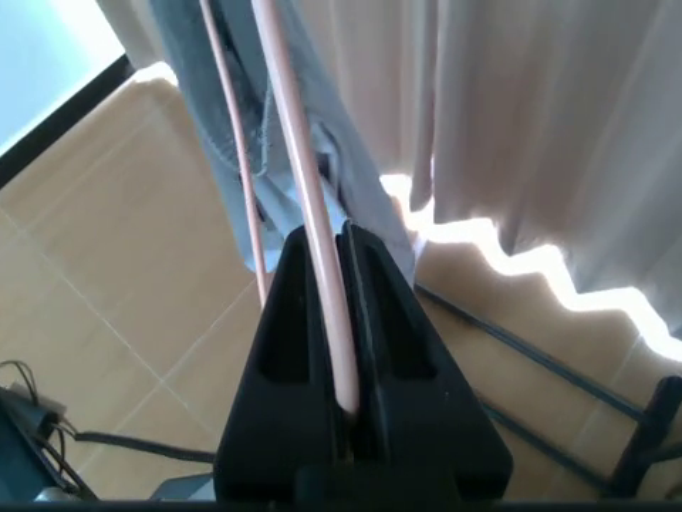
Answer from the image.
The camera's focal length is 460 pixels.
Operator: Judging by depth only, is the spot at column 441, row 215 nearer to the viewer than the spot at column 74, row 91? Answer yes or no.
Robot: Yes
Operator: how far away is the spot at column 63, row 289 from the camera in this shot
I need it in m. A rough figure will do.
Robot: The camera sees the spot at column 63, row 289 at a depth of 1.4 meters.
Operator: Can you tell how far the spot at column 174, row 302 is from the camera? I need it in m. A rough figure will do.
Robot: From the lens, the spot at column 174, row 302 is about 1.3 meters away.
